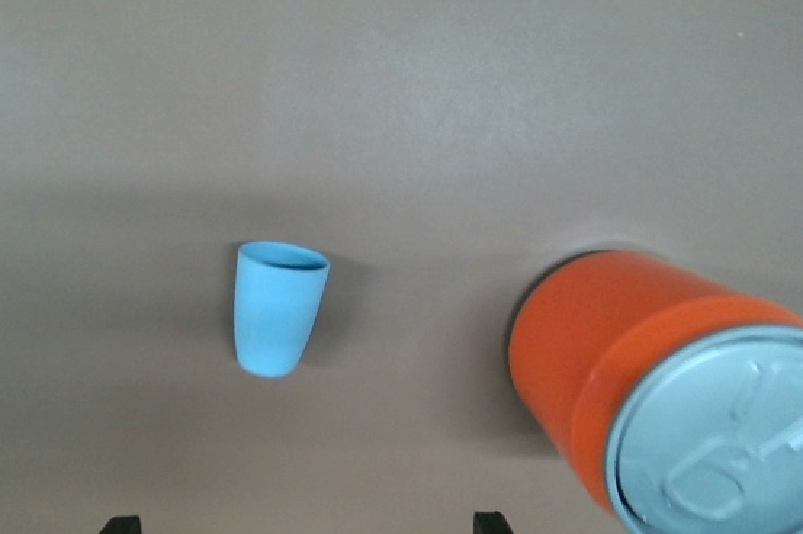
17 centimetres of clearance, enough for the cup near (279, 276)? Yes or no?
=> Yes.
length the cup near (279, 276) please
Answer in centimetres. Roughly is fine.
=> About 12 centimetres.
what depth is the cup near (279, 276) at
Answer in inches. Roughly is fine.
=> Close to 18 inches.
